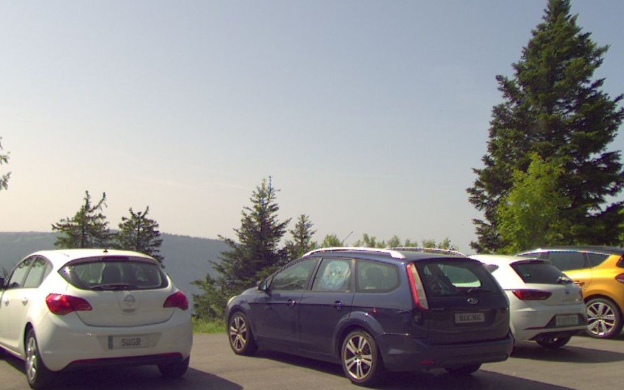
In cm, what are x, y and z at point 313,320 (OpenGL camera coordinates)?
(1, -149, -840)

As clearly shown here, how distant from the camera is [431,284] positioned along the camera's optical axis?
7424 millimetres

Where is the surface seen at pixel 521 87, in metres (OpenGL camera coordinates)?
(8.22, 4.08, -28.98)

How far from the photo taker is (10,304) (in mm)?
7872

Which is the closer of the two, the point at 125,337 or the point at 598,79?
the point at 125,337

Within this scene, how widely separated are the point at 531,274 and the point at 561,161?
16.6m

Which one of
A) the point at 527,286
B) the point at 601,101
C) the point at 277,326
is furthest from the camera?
the point at 601,101

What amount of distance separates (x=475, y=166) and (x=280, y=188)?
8.22m

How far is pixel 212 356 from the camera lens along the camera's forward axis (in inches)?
368

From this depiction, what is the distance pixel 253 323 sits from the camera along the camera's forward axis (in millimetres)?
9522

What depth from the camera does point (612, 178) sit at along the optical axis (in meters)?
26.5

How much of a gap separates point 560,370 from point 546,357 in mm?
1072

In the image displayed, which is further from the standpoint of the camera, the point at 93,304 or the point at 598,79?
the point at 598,79

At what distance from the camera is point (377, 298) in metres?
7.62

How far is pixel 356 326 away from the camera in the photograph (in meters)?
8.00

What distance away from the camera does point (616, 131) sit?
87.3 feet

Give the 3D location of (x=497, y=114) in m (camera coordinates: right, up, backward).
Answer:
(7.18, 2.99, -28.39)

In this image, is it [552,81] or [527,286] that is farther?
[552,81]

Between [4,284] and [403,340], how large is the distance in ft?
16.8

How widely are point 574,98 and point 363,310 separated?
22.8m

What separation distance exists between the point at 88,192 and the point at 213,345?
2448 inches

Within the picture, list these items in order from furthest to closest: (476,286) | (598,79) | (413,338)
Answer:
(598,79) → (476,286) → (413,338)

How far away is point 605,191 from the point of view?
2752 centimetres
